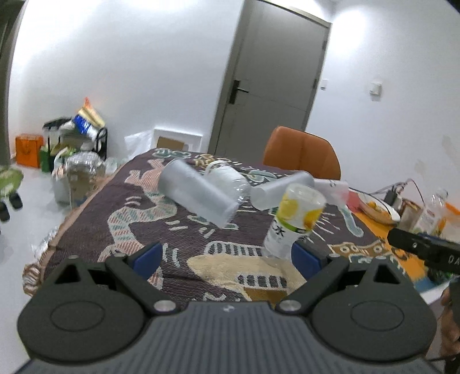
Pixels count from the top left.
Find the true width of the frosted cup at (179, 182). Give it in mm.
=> about 66 millimeters
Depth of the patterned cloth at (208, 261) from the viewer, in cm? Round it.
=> about 30 centimeters
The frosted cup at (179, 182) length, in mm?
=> about 157 millimeters
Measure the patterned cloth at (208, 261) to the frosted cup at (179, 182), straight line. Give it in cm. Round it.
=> about 16 centimeters
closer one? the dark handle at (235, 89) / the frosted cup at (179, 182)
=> the frosted cup
